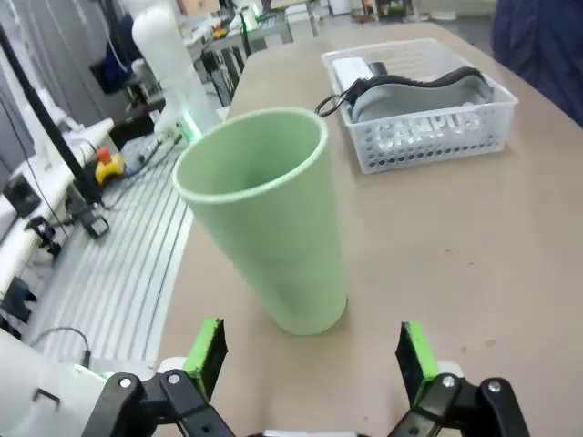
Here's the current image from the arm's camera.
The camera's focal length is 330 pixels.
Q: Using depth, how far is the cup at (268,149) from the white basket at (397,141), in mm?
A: Approximately 196 mm.
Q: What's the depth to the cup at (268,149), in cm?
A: Depth: 21.0 cm.
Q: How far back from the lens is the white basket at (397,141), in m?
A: 0.347 m.
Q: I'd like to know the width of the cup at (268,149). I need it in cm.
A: About 7.1 cm.
